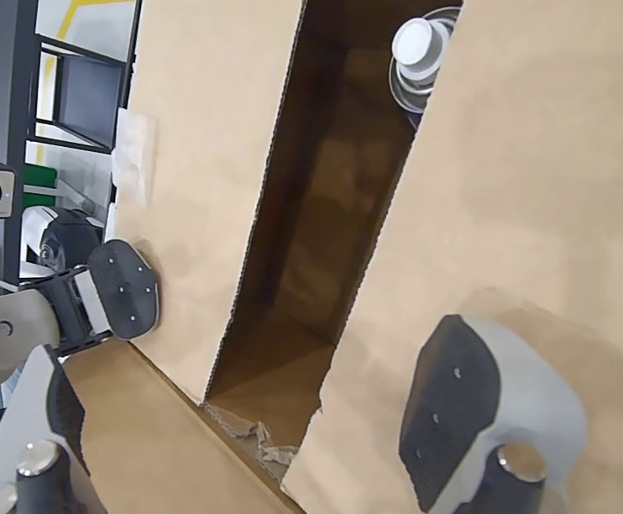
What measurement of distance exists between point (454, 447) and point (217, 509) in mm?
138

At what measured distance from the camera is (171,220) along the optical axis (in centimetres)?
22.3

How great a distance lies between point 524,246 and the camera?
11.6 cm

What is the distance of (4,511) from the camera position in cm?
6.4

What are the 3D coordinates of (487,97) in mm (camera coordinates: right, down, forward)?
(50, -44, 122)

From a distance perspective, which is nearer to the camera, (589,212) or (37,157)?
(589,212)

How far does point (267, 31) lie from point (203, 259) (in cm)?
11.0

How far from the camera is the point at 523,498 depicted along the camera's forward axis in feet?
0.219

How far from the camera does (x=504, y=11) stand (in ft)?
0.390

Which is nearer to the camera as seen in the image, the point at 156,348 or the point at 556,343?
the point at 556,343

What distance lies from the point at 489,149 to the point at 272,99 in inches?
3.72

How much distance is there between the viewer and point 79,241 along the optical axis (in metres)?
1.348

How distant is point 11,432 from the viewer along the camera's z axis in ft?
0.263

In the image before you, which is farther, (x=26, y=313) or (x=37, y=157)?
(x=37, y=157)

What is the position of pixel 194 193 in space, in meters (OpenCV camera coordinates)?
(-0.063, -0.031, 0.210)

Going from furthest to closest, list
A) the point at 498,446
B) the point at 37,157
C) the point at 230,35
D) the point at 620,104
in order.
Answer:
1. the point at 37,157
2. the point at 230,35
3. the point at 620,104
4. the point at 498,446

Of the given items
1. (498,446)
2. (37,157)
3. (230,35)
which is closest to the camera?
(498,446)

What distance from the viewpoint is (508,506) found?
0.214 ft

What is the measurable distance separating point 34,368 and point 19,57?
2.078 feet

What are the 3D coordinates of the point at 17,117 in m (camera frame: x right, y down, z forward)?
(-0.423, -0.199, 0.549)

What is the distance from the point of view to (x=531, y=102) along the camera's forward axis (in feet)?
0.377

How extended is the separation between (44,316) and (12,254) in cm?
49.3

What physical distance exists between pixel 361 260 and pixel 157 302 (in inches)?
6.17
